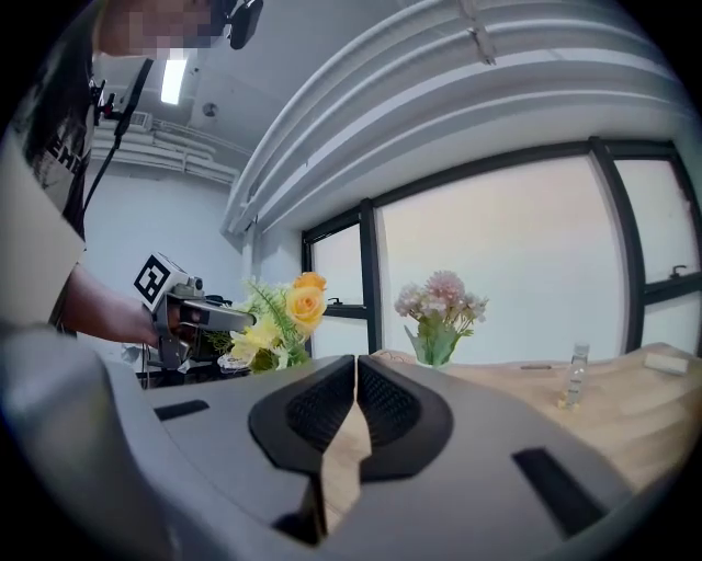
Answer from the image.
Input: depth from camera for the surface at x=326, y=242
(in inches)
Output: 67.4 in
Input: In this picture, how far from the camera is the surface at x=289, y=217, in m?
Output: 1.638 m
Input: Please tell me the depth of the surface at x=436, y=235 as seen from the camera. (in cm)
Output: 100.6 cm
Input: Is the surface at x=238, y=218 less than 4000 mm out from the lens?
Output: yes
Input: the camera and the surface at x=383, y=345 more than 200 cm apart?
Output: no
